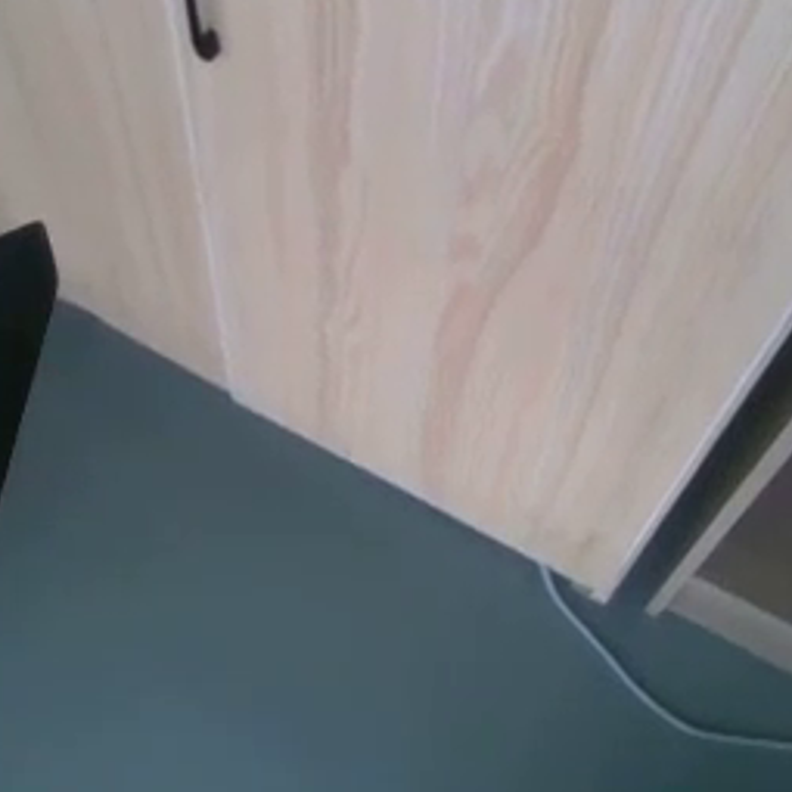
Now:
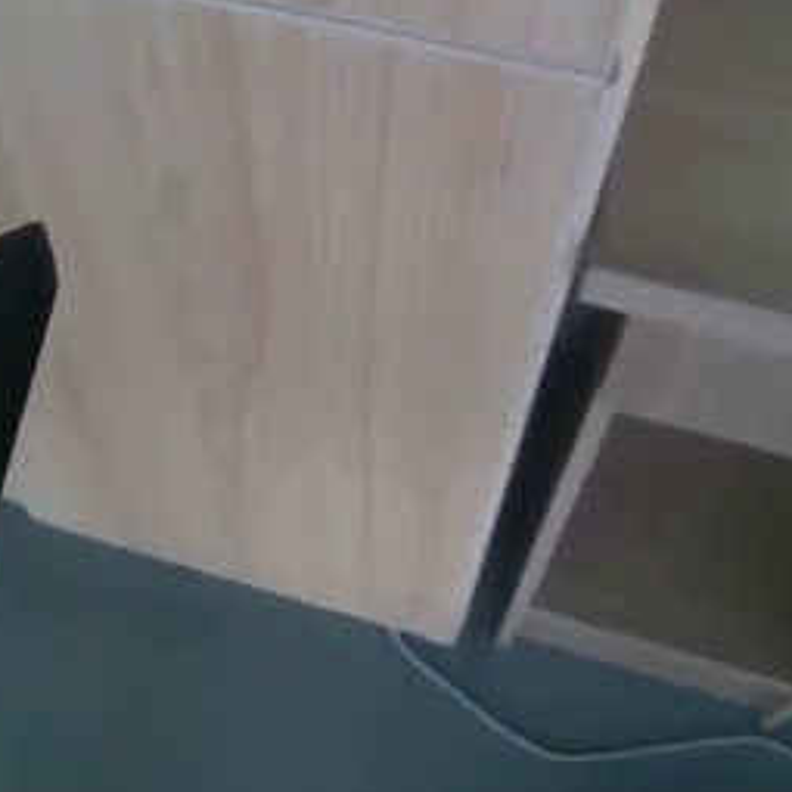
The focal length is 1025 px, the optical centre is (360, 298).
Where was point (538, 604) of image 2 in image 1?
[704, 573]
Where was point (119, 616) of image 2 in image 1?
[292, 506]
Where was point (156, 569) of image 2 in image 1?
[332, 472]
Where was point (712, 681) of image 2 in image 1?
out of view
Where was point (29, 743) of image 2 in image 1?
[194, 600]
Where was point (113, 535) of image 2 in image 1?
[308, 426]
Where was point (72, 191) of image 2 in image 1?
[408, 61]
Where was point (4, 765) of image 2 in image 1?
[169, 614]
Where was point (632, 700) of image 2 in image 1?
[774, 694]
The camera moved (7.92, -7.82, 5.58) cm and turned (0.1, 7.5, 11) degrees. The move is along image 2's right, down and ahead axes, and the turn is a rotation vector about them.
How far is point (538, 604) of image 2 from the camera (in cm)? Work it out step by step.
Match in image 1: (704, 573)
Lens distortion: small
With the camera's turn undone = (704, 573) rotated by (-0.1, -7.5, -11) degrees = (605, 509)
Disparity in y = 509 - 604 = -95 px
Pixels from centre = 509 - 298 = 211 px
Depth = (focal length * move down - pixels from centre * move ahead) / disparity = (1025 * (-7.82) - 211 * 5.58) / (-95) = (-8015.5 - 1177.38) / (-95) = -9192.88 / (-95) = 96.8 cm
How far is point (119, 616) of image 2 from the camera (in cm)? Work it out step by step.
Match in image 1: (292, 506)
Lens distortion: small
With the camera's turn undone = (292, 506) rotated by (-0.1, -7.5, -11) degrees = (198, 533)
Disparity in y = 533 - 616 = -83 px
Pixels from centre = 533 - 298 = 235 px
Depth = (focal length * move down - pixels from centre * move ahead) / disparity = (1025 * (-7.82) - 235 * 5.58) / (-83) = (-8015.5 - 1311.3) / (-83) = -9326.8 / (-83) = 112.4 cm
